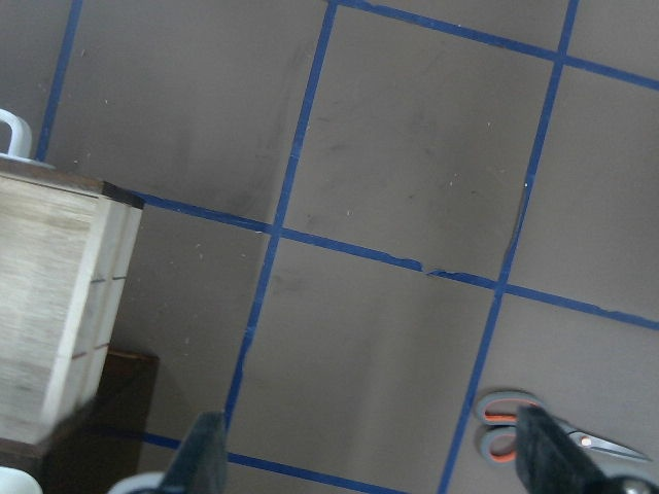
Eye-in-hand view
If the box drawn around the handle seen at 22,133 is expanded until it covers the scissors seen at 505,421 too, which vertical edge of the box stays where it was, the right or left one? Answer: Left.
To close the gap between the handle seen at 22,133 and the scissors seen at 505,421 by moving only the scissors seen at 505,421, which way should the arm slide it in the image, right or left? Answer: Left.
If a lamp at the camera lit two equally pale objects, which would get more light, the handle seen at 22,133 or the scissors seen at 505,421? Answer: The handle.
